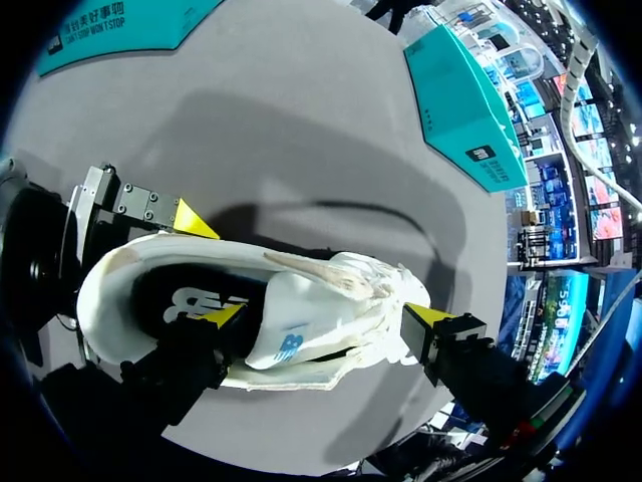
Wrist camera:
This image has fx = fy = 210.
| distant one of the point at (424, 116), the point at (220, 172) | point at (424, 116) |
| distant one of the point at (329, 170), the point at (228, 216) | point at (329, 170) |
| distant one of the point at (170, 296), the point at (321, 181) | point at (321, 181) |
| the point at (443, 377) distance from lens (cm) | 6.3 |
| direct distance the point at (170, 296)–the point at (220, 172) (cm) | 11.4 |
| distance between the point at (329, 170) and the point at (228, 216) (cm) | 11.7 |
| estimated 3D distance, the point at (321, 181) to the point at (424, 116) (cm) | 26.3 |
